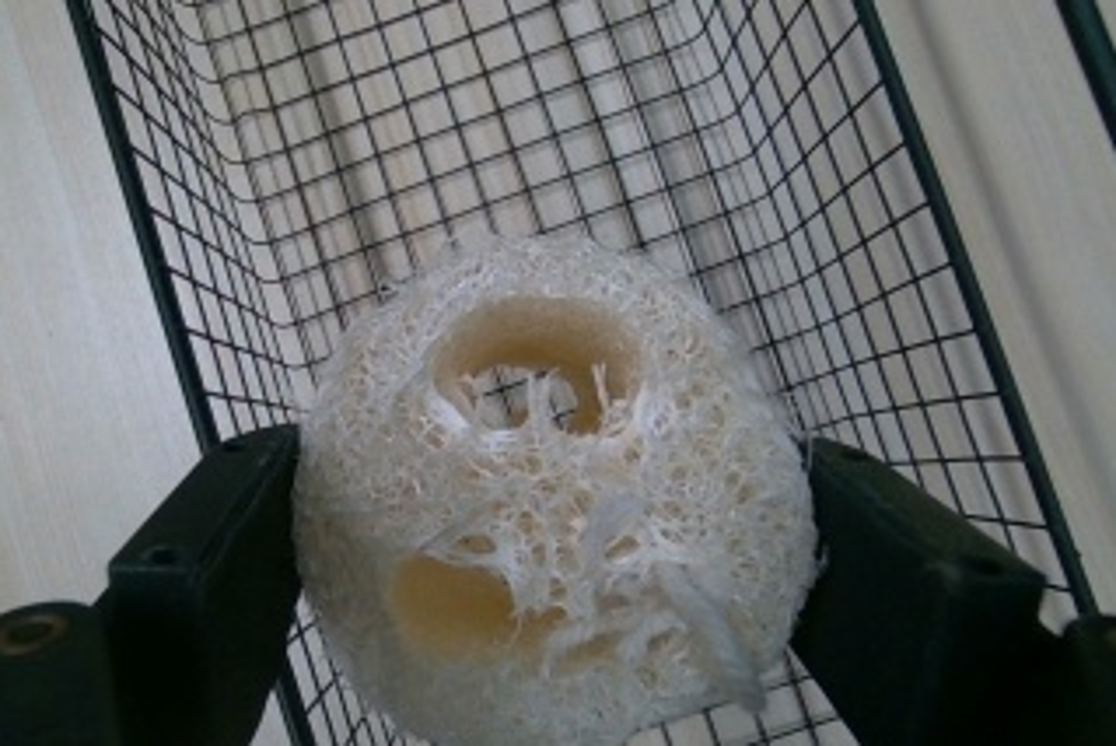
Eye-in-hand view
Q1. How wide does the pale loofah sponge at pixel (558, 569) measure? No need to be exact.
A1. roughly 0.06 m

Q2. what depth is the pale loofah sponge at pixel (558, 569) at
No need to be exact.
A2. roughly 0.08 m

